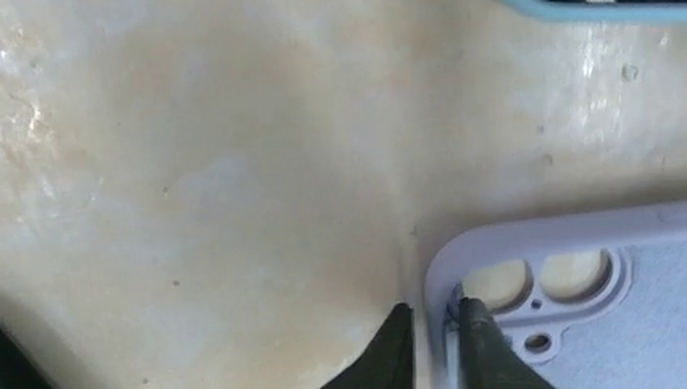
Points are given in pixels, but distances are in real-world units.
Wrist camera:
(1) how far is it the spot at pixel <81, 188> to the spot at pixel <376, 181>
Solution: 5.5 cm
(2) What's the z-distance of the spot at pixel <292, 365> from the camera?
Solution: 15.6 cm
(3) How far away does the spot at pixel <297, 302> sit from the point where this was shot?
Solution: 14.9 cm
(4) Along the viewing direction, how far away is the spot at pixel <81, 188>?
Solution: 13.6 cm
